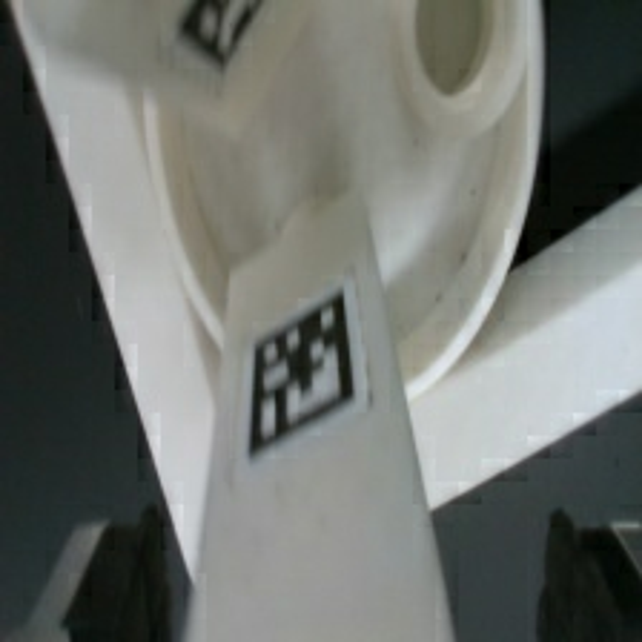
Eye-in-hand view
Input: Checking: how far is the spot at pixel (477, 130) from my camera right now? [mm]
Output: Roughly 126 mm from the viewpoint.
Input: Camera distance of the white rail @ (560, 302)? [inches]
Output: It's about 5.0 in away.
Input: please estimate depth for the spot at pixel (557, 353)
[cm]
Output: Maybe 12.6 cm.
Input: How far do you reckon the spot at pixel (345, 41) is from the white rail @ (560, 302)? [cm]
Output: approx 7.5 cm
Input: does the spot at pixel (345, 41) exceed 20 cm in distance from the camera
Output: nope
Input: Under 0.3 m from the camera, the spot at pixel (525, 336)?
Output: yep
